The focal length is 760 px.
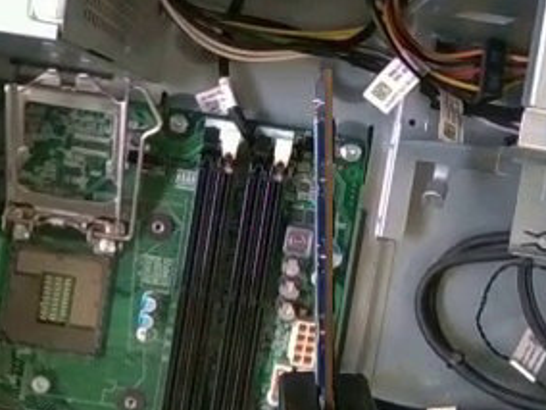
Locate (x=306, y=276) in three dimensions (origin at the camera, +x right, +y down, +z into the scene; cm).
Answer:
(1.4, 2.9, 31.2)

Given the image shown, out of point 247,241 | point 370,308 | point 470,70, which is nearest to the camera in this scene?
point 470,70

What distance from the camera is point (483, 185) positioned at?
1.072 feet

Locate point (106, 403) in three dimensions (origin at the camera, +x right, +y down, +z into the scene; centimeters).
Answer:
(-7.0, 8.3, 32.3)

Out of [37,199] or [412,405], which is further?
[412,405]

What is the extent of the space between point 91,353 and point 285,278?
87 mm

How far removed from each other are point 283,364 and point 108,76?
0.443 ft

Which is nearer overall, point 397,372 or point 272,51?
point 272,51

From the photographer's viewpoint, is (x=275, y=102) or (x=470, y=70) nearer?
(x=470, y=70)

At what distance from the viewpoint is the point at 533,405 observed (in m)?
0.316

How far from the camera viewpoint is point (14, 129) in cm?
29.5

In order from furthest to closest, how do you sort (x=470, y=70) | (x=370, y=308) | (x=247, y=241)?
1. (x=370, y=308)
2. (x=247, y=241)
3. (x=470, y=70)

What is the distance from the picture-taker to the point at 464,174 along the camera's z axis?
32.6cm

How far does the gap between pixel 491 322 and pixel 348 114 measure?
109 millimetres

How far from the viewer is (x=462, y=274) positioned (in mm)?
333

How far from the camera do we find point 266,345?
316 mm

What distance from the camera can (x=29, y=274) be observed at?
12.41 inches

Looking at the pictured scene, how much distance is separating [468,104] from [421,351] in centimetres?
11.2

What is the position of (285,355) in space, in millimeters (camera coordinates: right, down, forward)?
(5, 61, 317)

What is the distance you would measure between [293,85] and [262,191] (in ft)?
0.158

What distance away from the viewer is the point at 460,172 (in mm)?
326

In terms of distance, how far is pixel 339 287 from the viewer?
0.321 meters

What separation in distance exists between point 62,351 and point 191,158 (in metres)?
0.096
